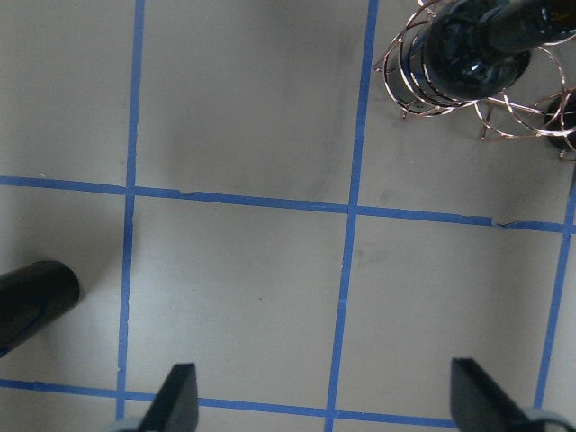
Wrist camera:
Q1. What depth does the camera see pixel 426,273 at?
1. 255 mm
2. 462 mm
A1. 2

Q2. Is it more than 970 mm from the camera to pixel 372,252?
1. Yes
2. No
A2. 2

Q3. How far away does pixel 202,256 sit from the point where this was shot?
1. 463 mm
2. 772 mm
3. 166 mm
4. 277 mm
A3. 1

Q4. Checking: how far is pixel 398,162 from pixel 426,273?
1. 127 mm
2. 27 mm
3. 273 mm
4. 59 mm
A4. 1

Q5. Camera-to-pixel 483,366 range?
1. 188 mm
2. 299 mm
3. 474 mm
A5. 3

